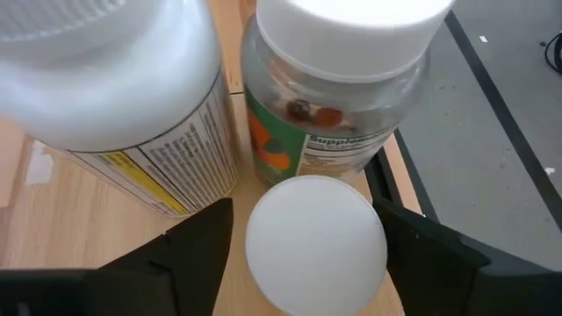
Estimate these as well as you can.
> In a frame centered on the large white bottle at (132, 104) with image x pointing right, is the x coordinate of the small white-capped bottle at (317, 241) positive or negative?
A: negative
B: positive
B
> When shrinking the frame from the right edge only, which survives the crop longest, the small white-capped bottle at (317, 241) or the large white bottle at (132, 104)?
A: the large white bottle
B: the small white-capped bottle
A
> Suppose the picture is drawn on a screen starting at its bottom row. Which shows up first, the small white-capped bottle at (317, 241) or the large white bottle at (132, 104)?
A: the large white bottle
B: the small white-capped bottle
B
